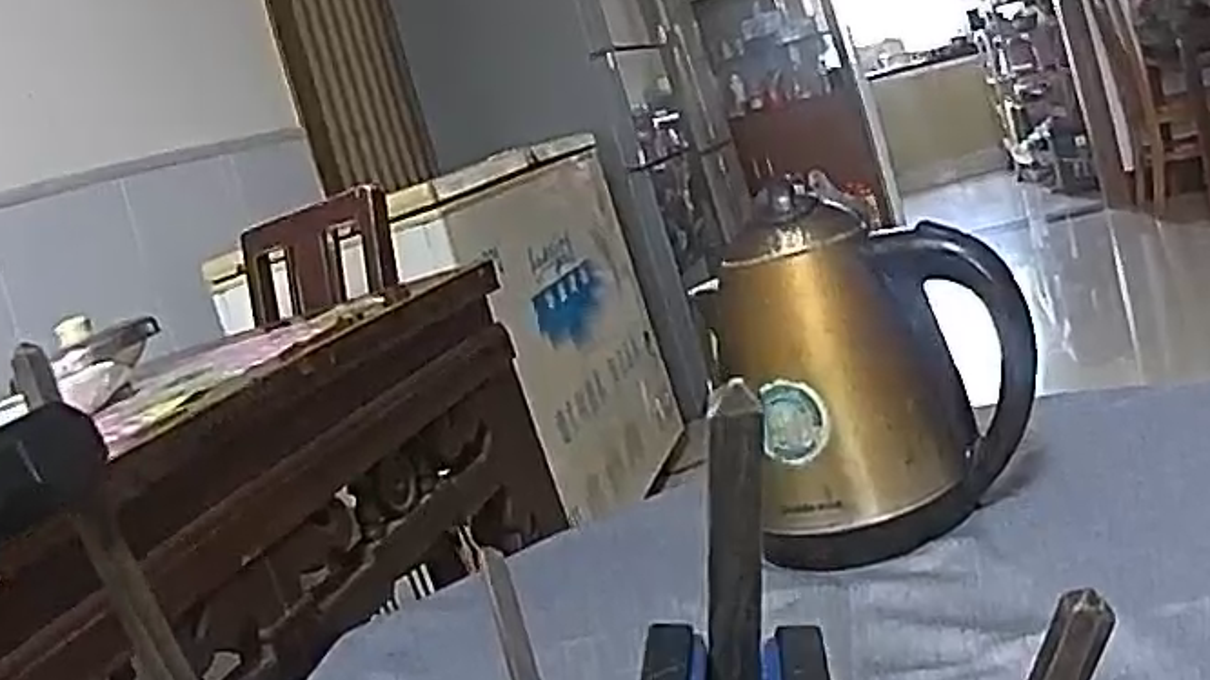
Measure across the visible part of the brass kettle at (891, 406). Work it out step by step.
True span ≈ 20.9 cm
Edges: (842, 204), (924, 541)
Span in pixels = √((924 - 842)² + (541 - 204)²) = 347 px
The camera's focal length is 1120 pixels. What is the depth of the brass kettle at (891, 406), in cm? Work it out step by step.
Depth = focal length × true span / span in pixels = 1120 × 20.9 / 347 = 67.5 cm
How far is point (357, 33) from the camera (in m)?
2.902
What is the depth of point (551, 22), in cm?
296.8
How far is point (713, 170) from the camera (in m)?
3.902
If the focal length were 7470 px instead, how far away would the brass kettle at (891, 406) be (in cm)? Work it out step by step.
Depth = focal length × true span / span in pixels = 7470 × 20.9 / 347 = 449.9 cm
